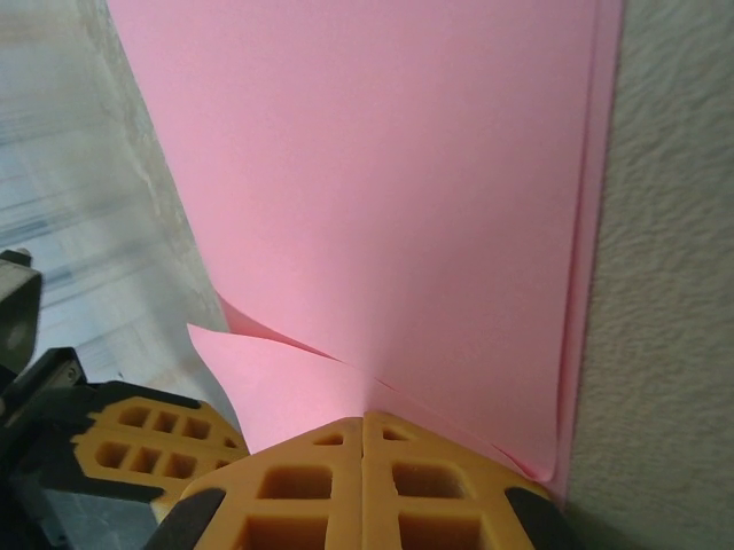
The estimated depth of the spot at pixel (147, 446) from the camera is 163mm.
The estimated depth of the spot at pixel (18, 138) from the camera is 390mm.
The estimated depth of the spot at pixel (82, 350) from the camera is 624mm.
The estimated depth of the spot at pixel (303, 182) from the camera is 75mm.
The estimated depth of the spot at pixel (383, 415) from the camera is 89mm.
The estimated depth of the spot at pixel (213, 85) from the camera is 84mm.
